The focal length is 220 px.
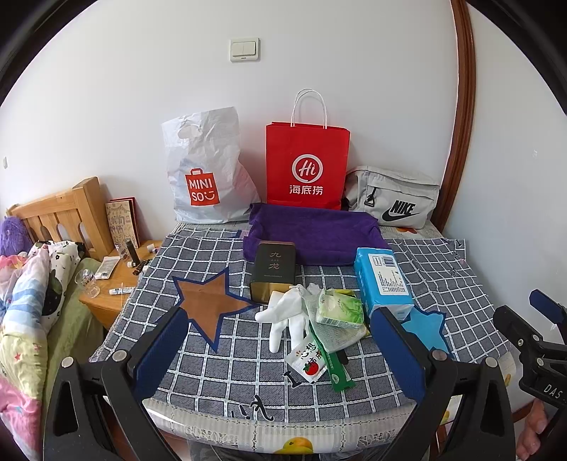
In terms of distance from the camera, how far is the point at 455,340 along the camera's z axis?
0.31m

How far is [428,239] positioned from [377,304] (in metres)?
0.43

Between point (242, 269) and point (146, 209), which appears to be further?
point (146, 209)

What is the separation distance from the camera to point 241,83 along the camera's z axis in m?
0.52

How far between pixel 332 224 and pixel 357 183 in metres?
0.16

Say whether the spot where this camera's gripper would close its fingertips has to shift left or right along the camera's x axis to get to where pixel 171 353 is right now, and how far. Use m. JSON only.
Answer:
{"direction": "left", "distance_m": 0.051}

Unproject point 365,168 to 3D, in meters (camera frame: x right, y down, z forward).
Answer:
(0.256, -0.236, 0.593)

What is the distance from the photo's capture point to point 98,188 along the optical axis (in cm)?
65.3

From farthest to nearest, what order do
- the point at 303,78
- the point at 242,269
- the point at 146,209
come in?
the point at 146,209
the point at 303,78
the point at 242,269

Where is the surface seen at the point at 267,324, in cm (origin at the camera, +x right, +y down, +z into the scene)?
(-2.3, 13.8, 37.1)

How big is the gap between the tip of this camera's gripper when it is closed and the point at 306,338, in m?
0.22

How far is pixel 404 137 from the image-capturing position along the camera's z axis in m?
0.61

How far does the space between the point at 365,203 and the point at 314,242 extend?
22.8cm

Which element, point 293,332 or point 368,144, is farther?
point 368,144

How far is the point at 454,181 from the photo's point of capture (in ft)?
2.11

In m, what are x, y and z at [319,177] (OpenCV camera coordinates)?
(0.111, -0.195, 0.592)

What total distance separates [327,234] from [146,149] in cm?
69.5

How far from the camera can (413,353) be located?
2.62 inches

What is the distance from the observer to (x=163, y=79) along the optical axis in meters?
0.48

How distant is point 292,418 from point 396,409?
0.16m

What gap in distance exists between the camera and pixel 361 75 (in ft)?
1.63

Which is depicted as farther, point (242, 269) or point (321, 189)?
point (321, 189)

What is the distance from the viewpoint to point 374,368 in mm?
296

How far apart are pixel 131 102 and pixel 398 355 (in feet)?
3.00

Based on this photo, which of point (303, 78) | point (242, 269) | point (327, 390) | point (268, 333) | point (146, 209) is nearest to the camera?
point (327, 390)

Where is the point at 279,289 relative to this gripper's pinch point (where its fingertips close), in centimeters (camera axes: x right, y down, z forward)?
(0.0, 4.2, 24.9)

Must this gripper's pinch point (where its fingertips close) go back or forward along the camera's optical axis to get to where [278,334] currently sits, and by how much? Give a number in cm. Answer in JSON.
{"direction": "forward", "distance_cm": 19.6}
